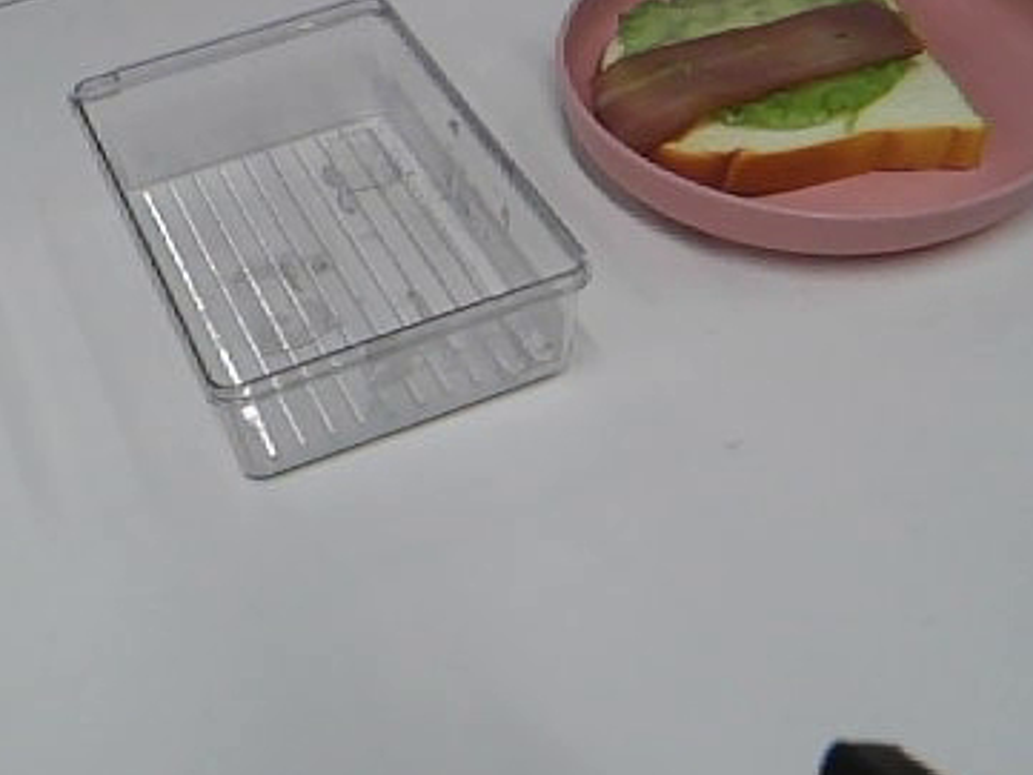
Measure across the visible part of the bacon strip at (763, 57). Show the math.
Real size ≈ 12.6 cm
Endpoints: (598, 119), (890, 10)
Size in the image = √((890 − 598)² + (119 − 10)²) = 312 px
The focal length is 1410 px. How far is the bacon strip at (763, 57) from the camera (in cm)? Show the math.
Distance from the camera = focal length × real size / size in the image = 1410 × 12.6 / 312 = 56.9 cm
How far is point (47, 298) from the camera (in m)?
0.543
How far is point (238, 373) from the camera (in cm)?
51.0
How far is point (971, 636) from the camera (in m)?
0.417
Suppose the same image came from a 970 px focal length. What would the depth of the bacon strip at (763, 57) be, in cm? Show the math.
Distance from the camera = focal length × real size / size in the image = 970 × 12.6 / 312 = 39.2 cm
